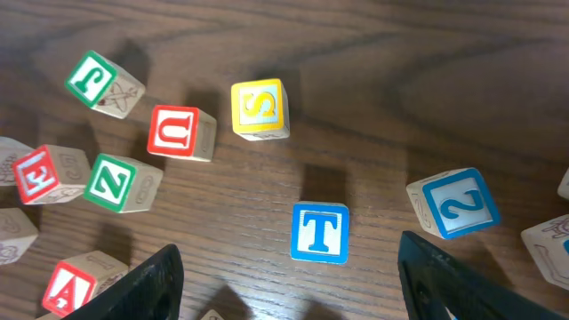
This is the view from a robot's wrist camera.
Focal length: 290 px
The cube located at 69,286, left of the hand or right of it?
left

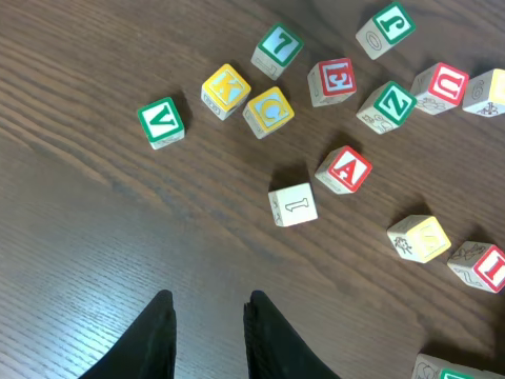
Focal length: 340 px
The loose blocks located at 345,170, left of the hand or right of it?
right

